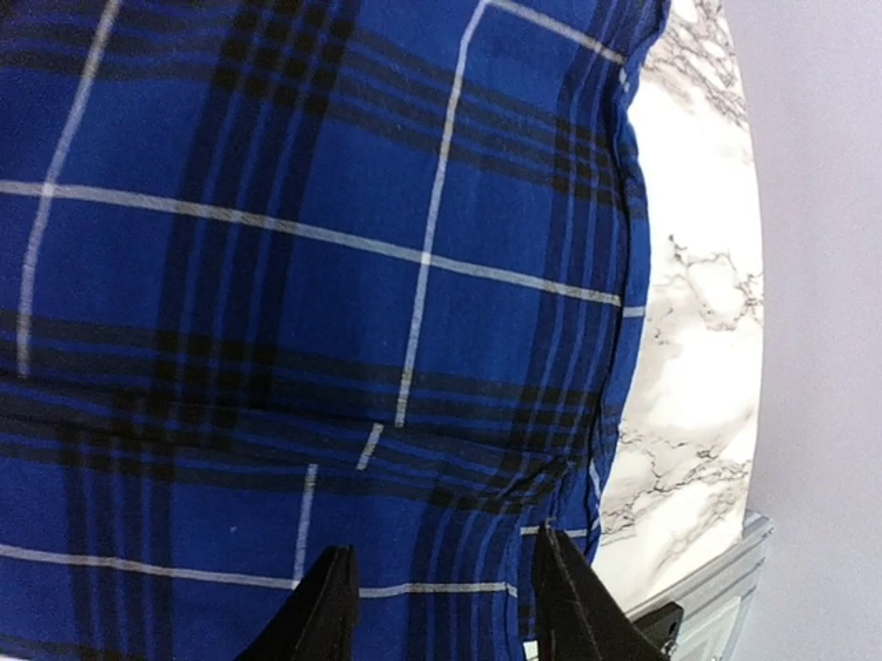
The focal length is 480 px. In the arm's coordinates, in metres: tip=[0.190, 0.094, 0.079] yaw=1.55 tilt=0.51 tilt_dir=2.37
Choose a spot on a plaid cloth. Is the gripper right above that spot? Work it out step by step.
Plaid cloth: at (325, 244)
Where the gripper would land: (365, 470)
Error right in the image: about -0.011 m
Error up in the image: about 0.073 m
Image right, in the arm's axes = (cos(yaw), sin(yaw)) = (cos(1.55), sin(1.55)) = (0.021, 1.000)
Image up, in the arm's axes = (-sin(yaw), cos(yaw)) = (-1.000, 0.021)
Move = error right * image right + error up * image up = -0.011 * (0.021, 1.000) + 0.073 * (-1.000, 0.021) = (-0.073, -0.009) m
Goal = tip + move = (0.190, 0.094) + (-0.073, -0.009) = (0.117, 0.085) m
Length of the move = sqrt((-0.073)^2 + (-0.009)^2) = 0.074 m
Lined up (within 0.02 m)? 0.074 >= 0.02, so no
